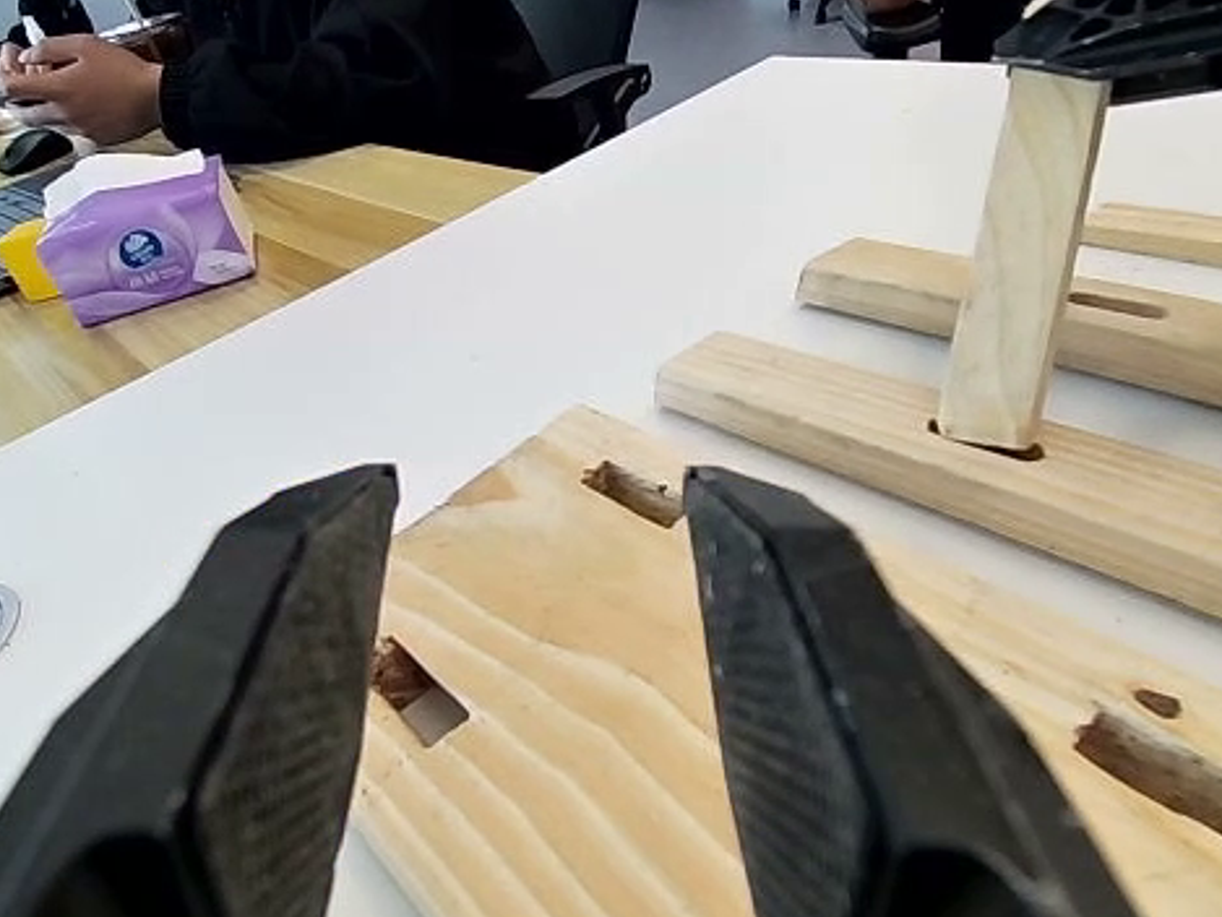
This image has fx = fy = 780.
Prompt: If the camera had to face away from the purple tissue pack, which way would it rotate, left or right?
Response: right

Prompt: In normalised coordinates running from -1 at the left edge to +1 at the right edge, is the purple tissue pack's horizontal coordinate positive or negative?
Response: negative

